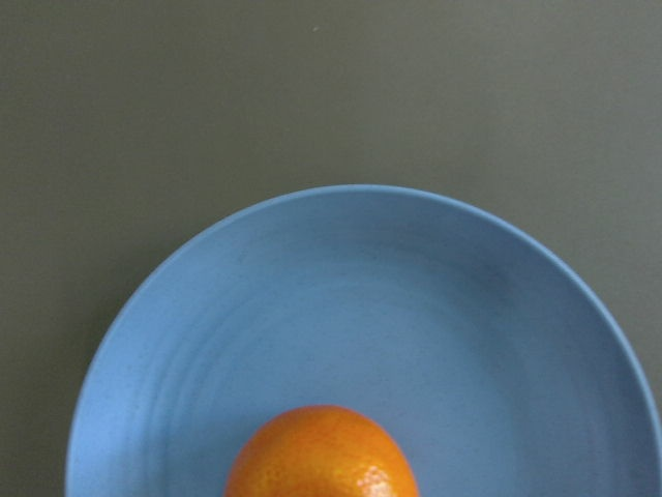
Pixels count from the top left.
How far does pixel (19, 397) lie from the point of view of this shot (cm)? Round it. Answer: 23 centimeters
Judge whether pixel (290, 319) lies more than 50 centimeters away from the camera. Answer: No
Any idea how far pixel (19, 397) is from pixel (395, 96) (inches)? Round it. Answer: 9 inches
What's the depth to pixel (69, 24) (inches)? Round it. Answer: 10 inches
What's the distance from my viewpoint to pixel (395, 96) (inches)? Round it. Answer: 9 inches
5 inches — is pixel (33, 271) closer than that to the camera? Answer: No
